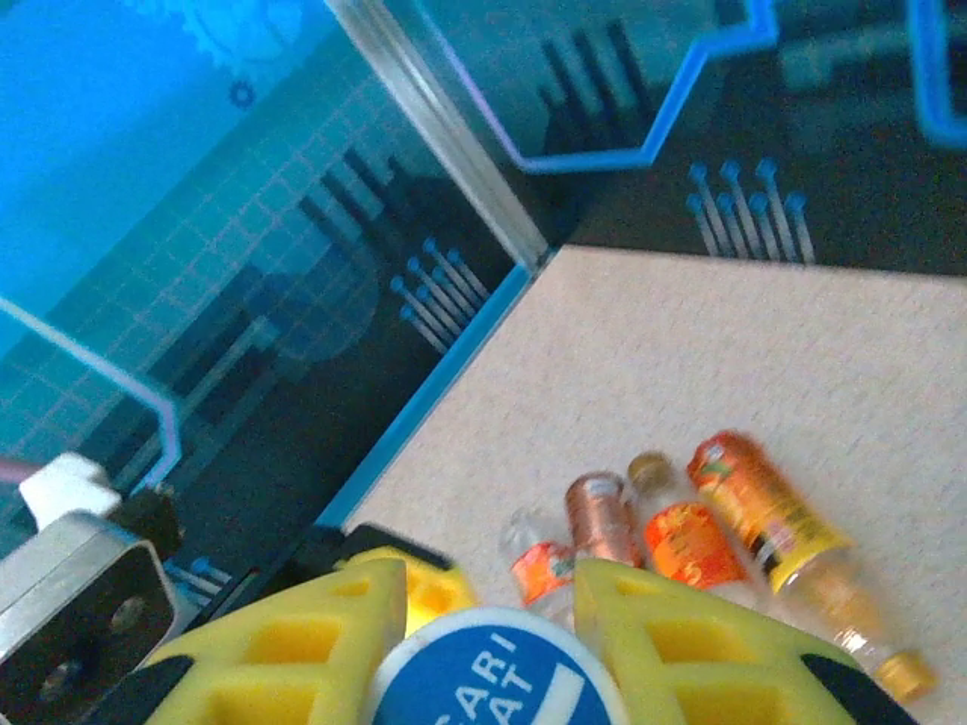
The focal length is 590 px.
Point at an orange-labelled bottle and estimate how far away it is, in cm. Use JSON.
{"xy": [689, 542], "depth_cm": 43.9}
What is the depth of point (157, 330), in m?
0.663
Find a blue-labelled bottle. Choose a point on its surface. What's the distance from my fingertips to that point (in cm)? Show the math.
Where the fingertips would meet: at (494, 588), depth ~ 9.3 cm
Blue-labelled bottle: at (490, 689), depth ~ 6.3 cm
Ahead = object depth - fingertip depth = 6.3 - 9.3 = -3.0 cm
Right of the fingertips ~ -0.1 cm
Down from the fingertips ~ 0.0 cm
Distance = sqrt(ahead**2 + right**2 + down**2) = sqrt((-3.0)**2 + (-0.1)**2 + 0.0**2) = 3.0 cm
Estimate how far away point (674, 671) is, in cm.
6.0
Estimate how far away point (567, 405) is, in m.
0.681
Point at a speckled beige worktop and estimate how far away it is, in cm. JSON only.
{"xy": [786, 346], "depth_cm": 56.6}
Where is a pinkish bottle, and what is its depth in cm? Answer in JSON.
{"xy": [600, 511], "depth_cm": 49.9}
